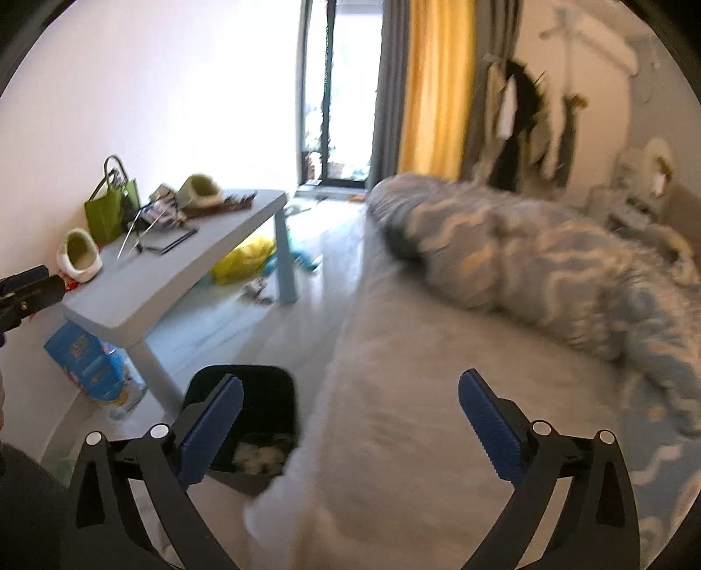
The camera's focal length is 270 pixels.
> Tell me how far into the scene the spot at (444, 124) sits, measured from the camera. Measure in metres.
1.5 m
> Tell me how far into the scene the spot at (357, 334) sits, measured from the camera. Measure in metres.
0.4 m
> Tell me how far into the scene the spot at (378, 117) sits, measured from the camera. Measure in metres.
1.6 m
